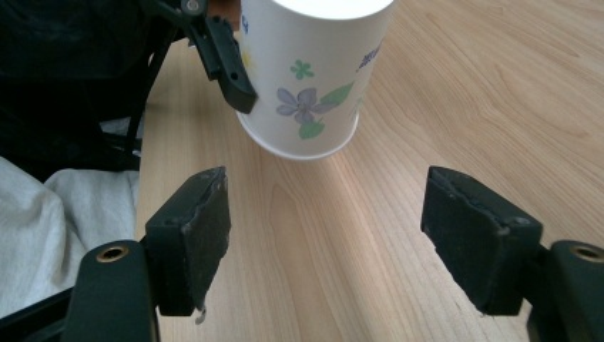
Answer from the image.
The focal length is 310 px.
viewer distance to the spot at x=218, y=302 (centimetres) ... 20.9
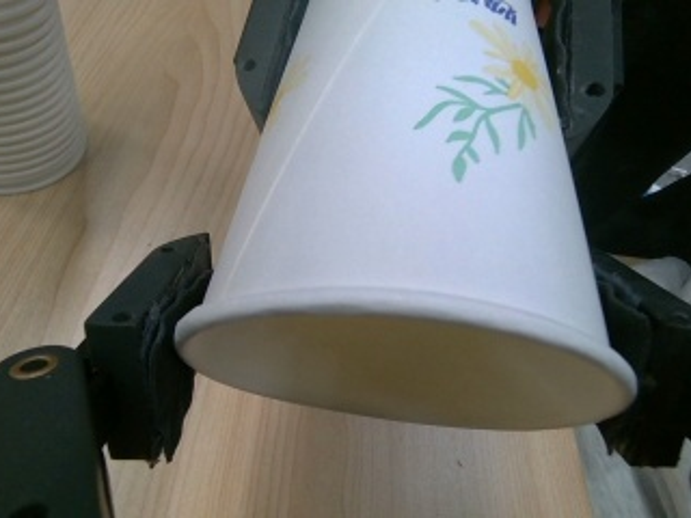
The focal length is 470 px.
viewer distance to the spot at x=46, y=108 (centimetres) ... 20.6
